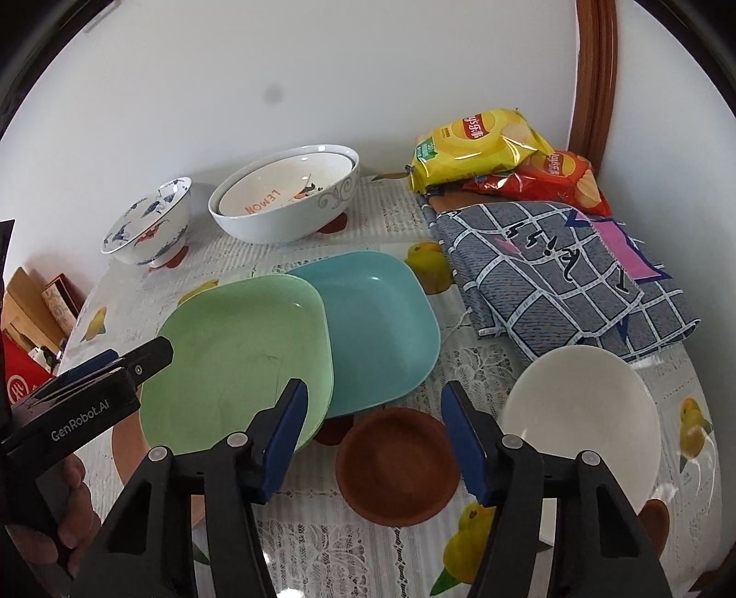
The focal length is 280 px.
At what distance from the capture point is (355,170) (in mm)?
283

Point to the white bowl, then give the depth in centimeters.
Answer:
[584,414], 14.6 centimeters

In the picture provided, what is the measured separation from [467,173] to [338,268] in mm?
199

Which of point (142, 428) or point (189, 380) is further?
point (189, 380)

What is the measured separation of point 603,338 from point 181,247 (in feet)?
1.77

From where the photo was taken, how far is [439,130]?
315mm

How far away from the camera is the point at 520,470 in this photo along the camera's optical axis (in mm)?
61

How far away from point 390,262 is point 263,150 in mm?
317

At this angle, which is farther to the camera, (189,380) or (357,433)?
(189,380)

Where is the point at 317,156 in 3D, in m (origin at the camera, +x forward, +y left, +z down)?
(0.358, 0.081, -0.227)

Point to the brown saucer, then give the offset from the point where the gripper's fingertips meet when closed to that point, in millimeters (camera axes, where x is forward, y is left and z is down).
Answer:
[396, 469], offset (21, -12, 57)

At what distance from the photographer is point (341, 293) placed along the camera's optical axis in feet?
0.83

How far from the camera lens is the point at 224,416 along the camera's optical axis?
167mm

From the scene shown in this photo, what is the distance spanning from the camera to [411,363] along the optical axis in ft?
0.67

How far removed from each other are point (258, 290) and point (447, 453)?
0.566 ft

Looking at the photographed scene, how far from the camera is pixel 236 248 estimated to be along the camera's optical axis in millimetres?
331

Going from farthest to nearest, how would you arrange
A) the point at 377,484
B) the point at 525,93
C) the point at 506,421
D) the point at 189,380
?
the point at 525,93, the point at 189,380, the point at 377,484, the point at 506,421

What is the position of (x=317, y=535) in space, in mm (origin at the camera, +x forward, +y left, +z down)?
(141, 37, 144)

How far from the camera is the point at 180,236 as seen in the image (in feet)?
1.09
